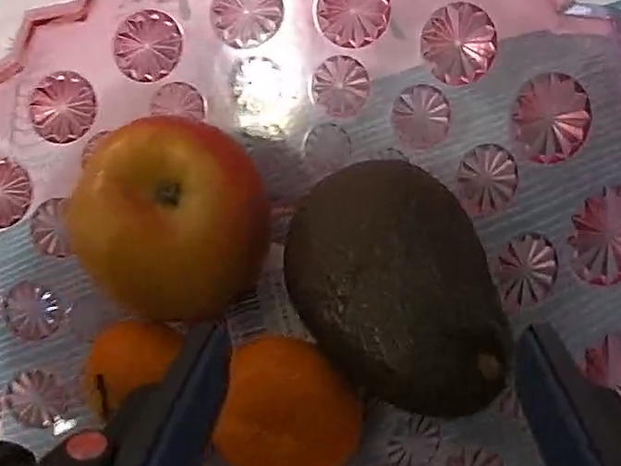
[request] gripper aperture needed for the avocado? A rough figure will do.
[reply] about 5 cm
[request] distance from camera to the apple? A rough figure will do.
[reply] about 16 cm
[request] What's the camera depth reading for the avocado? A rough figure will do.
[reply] about 14 cm
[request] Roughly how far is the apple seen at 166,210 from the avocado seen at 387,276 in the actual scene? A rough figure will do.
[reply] about 7 cm
